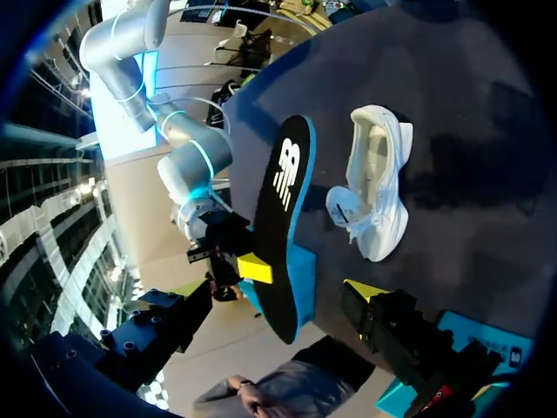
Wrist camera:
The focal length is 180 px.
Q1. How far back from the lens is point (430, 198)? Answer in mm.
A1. 243 mm

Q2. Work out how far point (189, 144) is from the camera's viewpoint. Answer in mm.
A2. 350 mm

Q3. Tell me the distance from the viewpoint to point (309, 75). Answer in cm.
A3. 38.5 cm

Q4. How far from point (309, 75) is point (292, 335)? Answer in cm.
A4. 55.1 cm

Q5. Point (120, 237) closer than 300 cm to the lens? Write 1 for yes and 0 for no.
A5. 1

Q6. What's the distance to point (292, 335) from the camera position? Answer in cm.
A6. 17.1 cm

